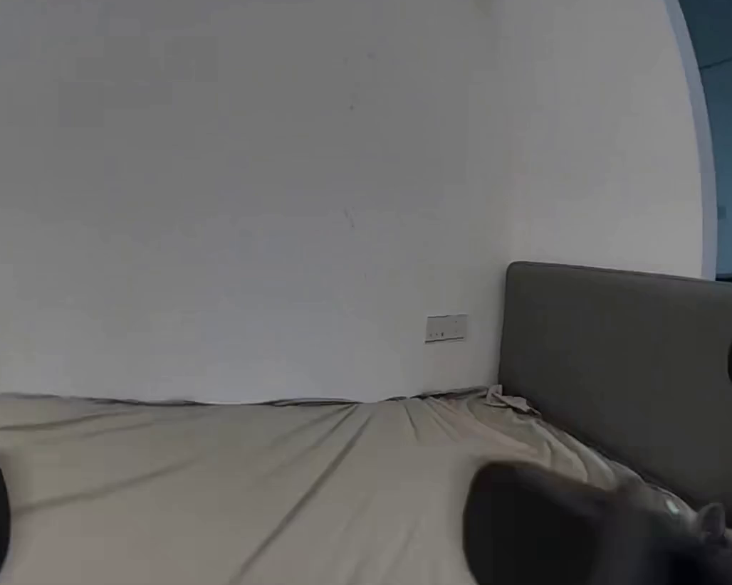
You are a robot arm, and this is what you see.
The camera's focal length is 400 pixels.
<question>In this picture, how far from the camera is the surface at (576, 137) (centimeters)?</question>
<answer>around 118.9 centimeters</answer>
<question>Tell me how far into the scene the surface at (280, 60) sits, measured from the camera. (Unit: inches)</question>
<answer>around 48.0 inches</answer>
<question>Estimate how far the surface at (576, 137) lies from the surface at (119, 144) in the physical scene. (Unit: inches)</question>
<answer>around 59.6 inches</answer>
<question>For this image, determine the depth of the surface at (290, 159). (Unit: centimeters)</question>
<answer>around 127.7 centimeters</answer>
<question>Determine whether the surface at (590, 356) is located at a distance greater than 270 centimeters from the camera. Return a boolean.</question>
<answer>false</answer>
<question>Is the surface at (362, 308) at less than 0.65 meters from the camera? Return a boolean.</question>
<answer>false</answer>
